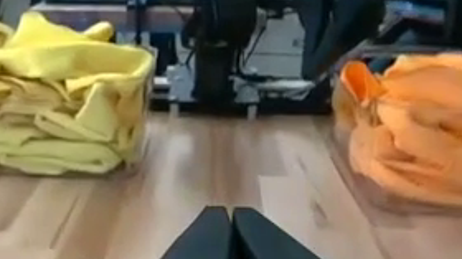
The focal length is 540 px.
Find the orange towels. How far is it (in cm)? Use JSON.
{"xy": [443, 137], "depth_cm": 47.6}
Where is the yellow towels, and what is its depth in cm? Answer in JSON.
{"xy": [42, 96], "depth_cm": 53.9}
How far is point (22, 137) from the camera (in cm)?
54.8
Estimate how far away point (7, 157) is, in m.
0.554
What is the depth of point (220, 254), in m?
0.081
